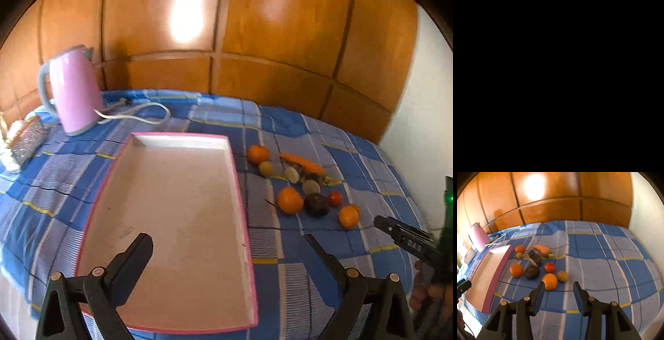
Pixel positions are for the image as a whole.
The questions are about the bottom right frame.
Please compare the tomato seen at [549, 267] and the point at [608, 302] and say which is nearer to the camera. the point at [608, 302]
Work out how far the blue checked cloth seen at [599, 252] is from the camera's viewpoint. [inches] 9.6 inches
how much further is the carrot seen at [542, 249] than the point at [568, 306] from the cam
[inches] 4.3 inches
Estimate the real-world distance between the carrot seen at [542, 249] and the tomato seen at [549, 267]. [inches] 3.2 inches
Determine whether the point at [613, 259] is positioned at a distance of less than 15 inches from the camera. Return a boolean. true
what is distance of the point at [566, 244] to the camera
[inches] 10.4 inches
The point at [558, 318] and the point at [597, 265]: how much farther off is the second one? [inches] 3.0 inches
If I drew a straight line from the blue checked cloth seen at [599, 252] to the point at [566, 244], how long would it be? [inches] 4.6 inches
